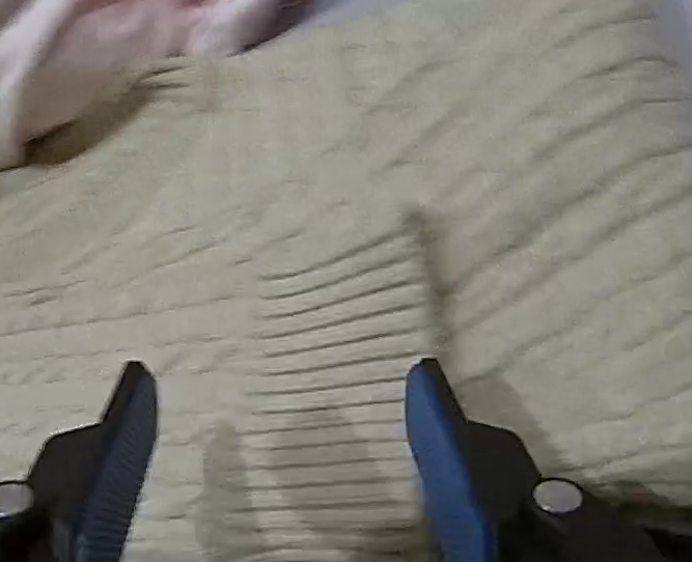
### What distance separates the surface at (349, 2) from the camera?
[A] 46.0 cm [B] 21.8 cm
B

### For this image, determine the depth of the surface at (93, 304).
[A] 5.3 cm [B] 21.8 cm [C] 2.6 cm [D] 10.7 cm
B

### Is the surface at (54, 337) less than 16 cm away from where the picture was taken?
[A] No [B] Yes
A

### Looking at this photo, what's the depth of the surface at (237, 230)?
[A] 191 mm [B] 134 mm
A

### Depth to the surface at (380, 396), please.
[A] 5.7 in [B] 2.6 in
A

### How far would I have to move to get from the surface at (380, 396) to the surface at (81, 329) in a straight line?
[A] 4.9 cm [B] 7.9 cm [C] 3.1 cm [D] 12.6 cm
D

